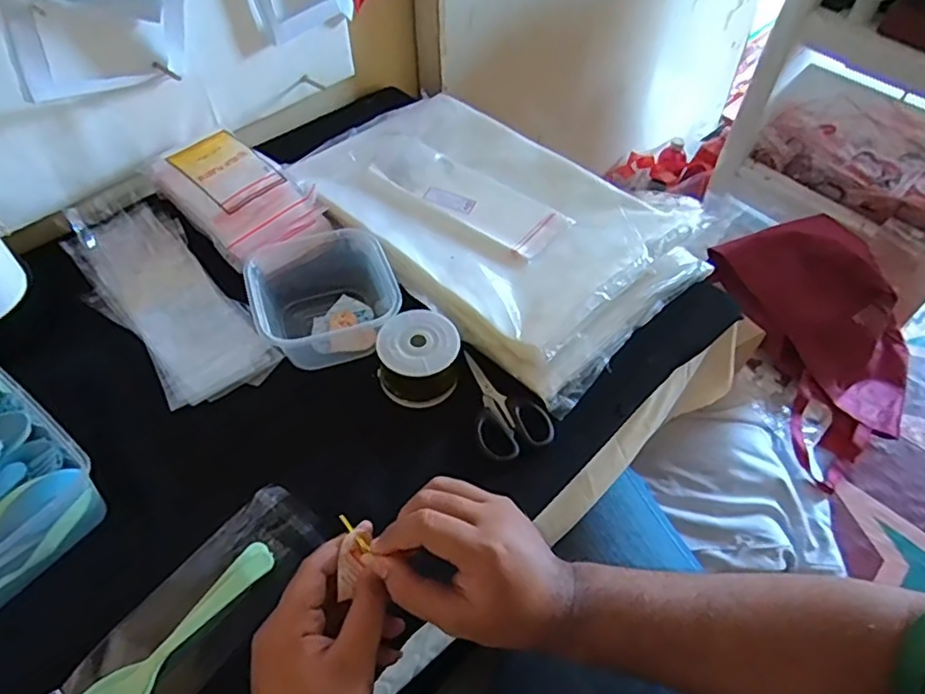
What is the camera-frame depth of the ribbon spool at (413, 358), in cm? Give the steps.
Opposite edges: (418, 309), (418, 408)
Real size across the view ≈ 8.3 cm
Size in the image = 408 − 309 = 99 px
Focal length ≈ 610 px
Distance = focal length × real size / size in the image = 610 × 8.3 / 99 = 51.1 cm
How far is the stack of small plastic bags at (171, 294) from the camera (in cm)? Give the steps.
Opposite edges: (102, 223), (231, 391)
Real size across the view ≈ 19.0 cm
Size in the image = √((231 − 102)² + (391 − 223)²) = 212 px
Distance = focal length × real size / size in the image = 610 × 19.0 / 212 = 54.7 cm
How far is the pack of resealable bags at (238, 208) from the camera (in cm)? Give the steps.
Opposite edges: (148, 168), (330, 226)
Real size across the view ≈ 18.8 cm
Size in the image = √((330 − 148)² + (226 − 168)²) = 191 px
Distance = focal length × real size / size in the image = 610 × 18.8 / 191 = 60.0 cm
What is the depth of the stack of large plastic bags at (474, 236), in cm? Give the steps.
Opposite edges: (307, 154), (569, 411)
Real size across the view ≈ 37.7 cm
Size in the image = √((569 − 307)² + (411 − 154)²) = 367 px
Distance = focal length × real size / size in the image = 610 × 37.7 / 367 = 62.7 cm
